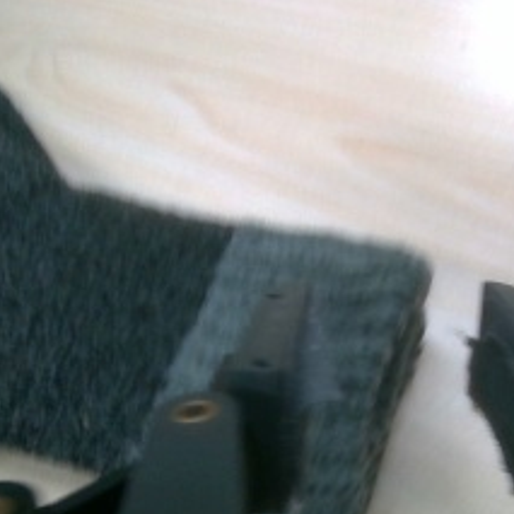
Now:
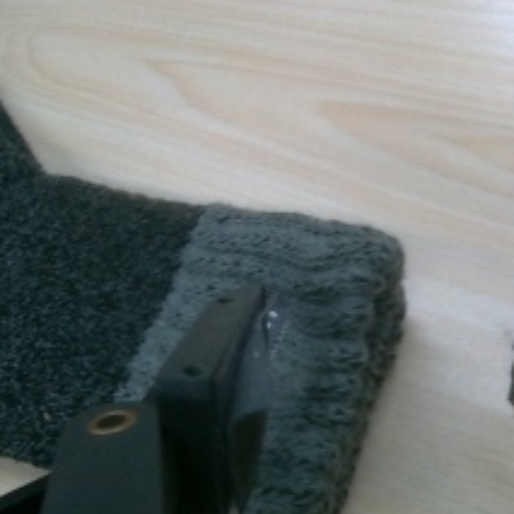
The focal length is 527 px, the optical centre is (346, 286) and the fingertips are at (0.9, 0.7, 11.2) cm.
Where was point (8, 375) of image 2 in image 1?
[45, 383]
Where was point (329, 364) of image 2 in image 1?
[361, 370]
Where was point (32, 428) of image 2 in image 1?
[71, 435]
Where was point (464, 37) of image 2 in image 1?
[473, 85]
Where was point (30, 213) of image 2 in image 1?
[60, 226]
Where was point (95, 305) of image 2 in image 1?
[129, 316]
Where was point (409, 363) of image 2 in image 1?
[425, 379]
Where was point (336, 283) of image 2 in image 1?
[372, 297]
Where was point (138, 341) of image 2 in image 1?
[174, 352]
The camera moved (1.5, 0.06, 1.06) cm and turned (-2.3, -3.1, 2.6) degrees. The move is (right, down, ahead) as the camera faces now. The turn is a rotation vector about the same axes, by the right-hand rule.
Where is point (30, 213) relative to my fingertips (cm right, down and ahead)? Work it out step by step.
Match in image 1: (60, 226)
Lens distortion: small
With the camera's turn undone = (60, 226) rotated by (2.3, 3.1, -2.6) degrees = (92, 219)
Shift in x = 92 - 30 = 62 px
Pixels from centre = 92 - 346 = -254 px
Depth = (focal length * move right - pixels from centre * move ahead) / shift = (527 * 1.5 - (-254) * 1.06) / 62 = (790.5 - (-269.24)) / 62 = 1059.74 / 62 = 17.1 cm
Right of the camera = (x - centre x) * depth / focal length = (30 - 346) * 17.1 / 527 = -10.3 cm
Down from the camera = (y - centre y) * depth / focal length = (213 - 286) * 17.1 / 527 = -2.4 cm
Offset = (right, down, depth) - fingertips = (-10.3, -2.4, 17.1) - (0.9, 0.7, 11.2) = (-11.2, -3.1, 5.9) cm
If I closed now, would that point be between the fingertips? no
